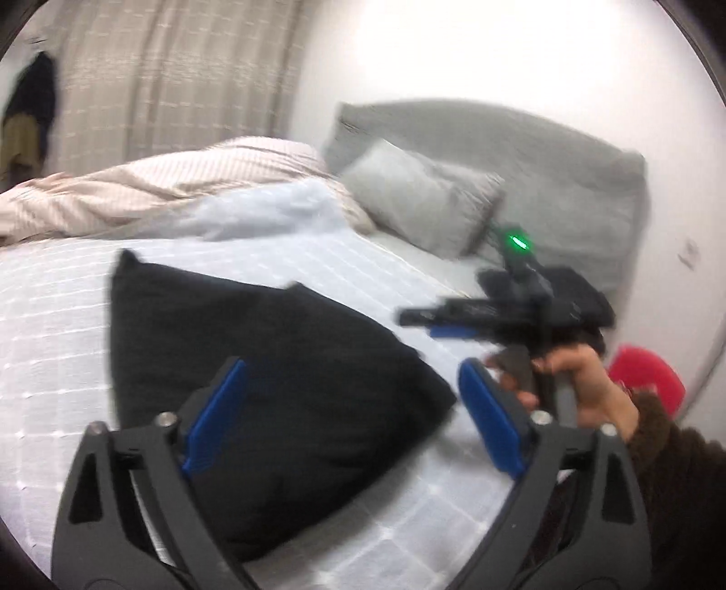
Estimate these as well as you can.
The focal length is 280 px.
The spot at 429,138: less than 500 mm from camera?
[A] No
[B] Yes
A

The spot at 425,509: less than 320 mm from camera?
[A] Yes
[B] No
A

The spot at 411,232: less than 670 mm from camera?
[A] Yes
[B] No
B

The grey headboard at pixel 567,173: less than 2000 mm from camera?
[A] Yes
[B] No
A

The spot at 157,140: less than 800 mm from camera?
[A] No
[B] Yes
A

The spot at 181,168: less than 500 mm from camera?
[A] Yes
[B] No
B

